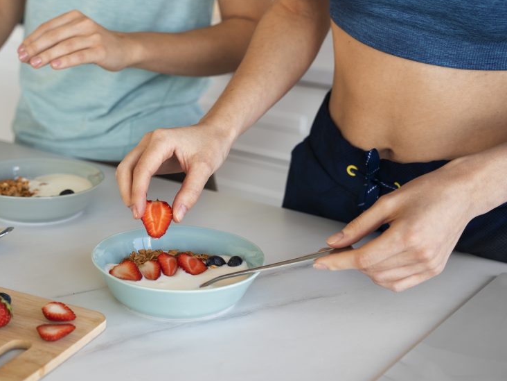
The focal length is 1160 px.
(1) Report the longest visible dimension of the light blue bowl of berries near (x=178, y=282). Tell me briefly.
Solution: Estimated 14.7 centimetres.
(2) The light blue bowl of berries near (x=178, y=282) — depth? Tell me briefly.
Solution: Roughly 104.8 centimetres.
